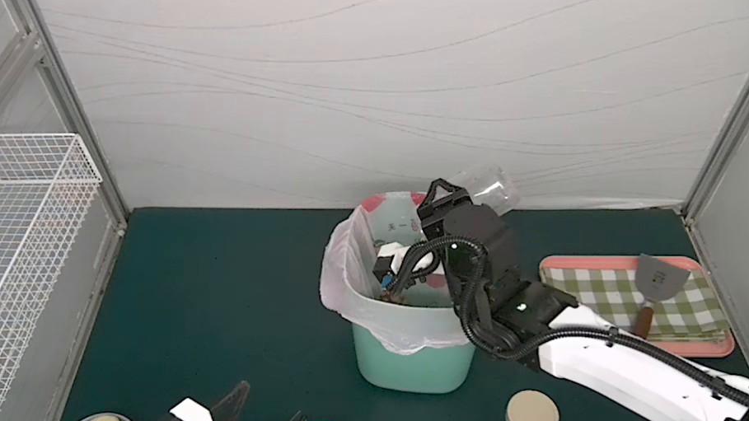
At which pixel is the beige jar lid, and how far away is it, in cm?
(531, 411), 94.2 cm
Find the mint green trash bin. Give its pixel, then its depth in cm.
(446, 367), 93.3 cm
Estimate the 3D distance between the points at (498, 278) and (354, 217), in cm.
32.1
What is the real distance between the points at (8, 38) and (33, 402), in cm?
56.6
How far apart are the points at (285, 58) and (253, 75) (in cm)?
7.5
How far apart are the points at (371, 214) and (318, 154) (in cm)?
33.5
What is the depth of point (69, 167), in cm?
74.2
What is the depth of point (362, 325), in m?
0.827
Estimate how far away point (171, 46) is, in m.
0.983
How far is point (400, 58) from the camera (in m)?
1.005
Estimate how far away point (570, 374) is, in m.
0.571
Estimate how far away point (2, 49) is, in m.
0.898
